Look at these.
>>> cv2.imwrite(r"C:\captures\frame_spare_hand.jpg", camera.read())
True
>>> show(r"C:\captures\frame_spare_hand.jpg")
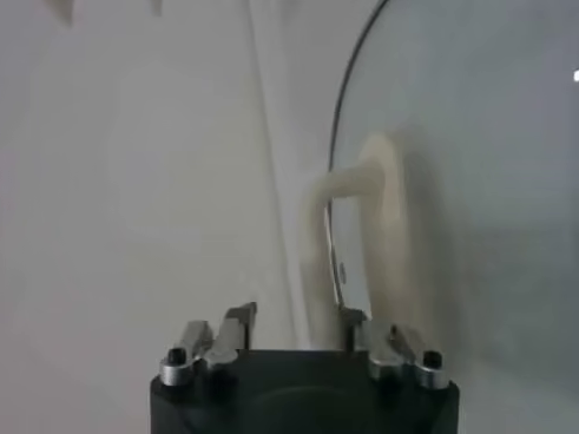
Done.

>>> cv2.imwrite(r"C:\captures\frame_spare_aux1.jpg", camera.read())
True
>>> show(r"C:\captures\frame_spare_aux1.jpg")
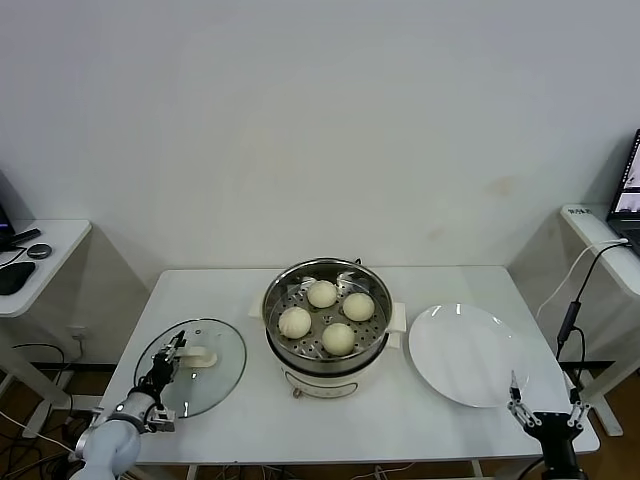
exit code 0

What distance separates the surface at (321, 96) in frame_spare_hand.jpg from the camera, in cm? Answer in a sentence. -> The surface at (321, 96) in frame_spare_hand.jpg has a depth from the camera of 33.5 centimeters.
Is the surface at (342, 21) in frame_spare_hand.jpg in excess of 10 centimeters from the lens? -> yep
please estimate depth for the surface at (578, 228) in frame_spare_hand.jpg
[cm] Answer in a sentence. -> In camera coordinates, the surface at (578, 228) in frame_spare_hand.jpg has a depth of 13.5 centimeters.
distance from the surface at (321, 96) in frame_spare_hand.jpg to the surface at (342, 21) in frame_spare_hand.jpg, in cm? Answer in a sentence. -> The distance of the surface at (321, 96) in frame_spare_hand.jpg from the surface at (342, 21) in frame_spare_hand.jpg is about 7.3 centimeters.
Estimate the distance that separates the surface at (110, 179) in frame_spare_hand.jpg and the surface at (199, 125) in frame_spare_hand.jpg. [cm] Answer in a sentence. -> The distance of the surface at (110, 179) in frame_spare_hand.jpg from the surface at (199, 125) in frame_spare_hand.jpg is about 13.9 centimeters.
